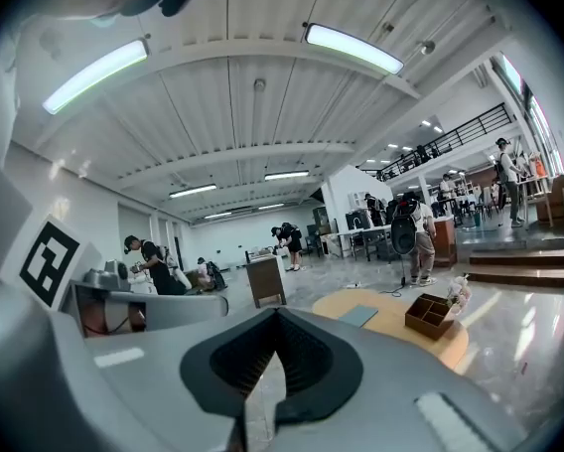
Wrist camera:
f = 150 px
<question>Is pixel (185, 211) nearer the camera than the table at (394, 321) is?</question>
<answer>nope</answer>
